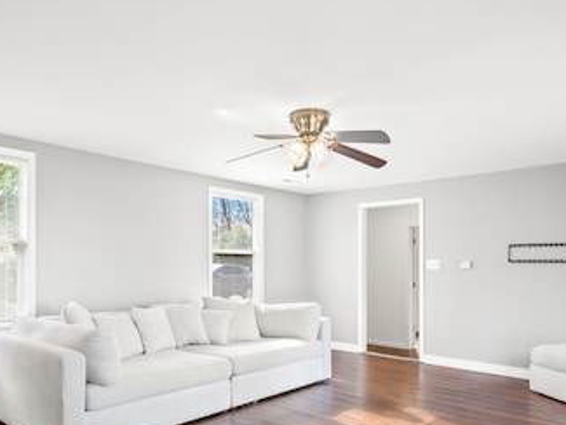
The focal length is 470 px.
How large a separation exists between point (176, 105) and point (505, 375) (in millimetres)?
4817

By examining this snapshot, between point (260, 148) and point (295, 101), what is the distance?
1.28 metres

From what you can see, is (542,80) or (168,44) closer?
(168,44)

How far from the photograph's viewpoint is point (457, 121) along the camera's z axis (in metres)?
3.93

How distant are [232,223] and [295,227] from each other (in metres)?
1.36

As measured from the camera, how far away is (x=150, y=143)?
434 cm

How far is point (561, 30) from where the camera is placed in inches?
101

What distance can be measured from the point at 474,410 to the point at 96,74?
13.3ft

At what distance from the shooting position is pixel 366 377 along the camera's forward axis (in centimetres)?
538

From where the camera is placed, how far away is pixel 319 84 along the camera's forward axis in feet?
10.1

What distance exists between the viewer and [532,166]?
5.73 m

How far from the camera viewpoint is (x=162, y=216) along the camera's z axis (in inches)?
206

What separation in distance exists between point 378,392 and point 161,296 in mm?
2521

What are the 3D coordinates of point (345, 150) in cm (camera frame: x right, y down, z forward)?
(44, -44, 365)

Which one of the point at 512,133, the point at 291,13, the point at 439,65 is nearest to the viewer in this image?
the point at 291,13

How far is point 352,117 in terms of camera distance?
3.72 m

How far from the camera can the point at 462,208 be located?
6.16 meters

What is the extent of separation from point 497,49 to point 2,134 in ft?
12.2

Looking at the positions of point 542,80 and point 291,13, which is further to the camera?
point 542,80

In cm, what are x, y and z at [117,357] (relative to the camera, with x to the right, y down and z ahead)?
(-115, 101, 304)

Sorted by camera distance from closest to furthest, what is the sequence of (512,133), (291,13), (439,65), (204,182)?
(291,13), (439,65), (512,133), (204,182)

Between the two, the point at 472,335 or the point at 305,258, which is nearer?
the point at 472,335

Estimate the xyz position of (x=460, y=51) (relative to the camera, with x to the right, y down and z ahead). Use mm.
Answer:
(915, -833, 2740)
